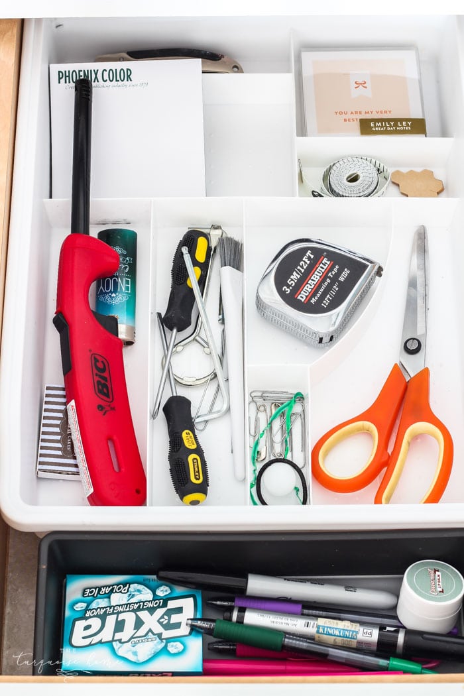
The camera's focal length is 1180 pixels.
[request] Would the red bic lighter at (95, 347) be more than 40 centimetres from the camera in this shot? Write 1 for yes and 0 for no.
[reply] 1
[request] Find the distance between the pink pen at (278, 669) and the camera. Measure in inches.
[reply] I'd estimate 26 inches.
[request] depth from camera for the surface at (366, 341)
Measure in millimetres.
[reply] It's about 743 millimetres away.
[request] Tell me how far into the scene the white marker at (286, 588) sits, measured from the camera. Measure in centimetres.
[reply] Maybe 67 centimetres.
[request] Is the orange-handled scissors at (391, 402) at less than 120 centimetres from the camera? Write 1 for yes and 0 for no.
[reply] 1
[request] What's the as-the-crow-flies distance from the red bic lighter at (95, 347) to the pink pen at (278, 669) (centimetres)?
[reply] Best guess: 21 centimetres.
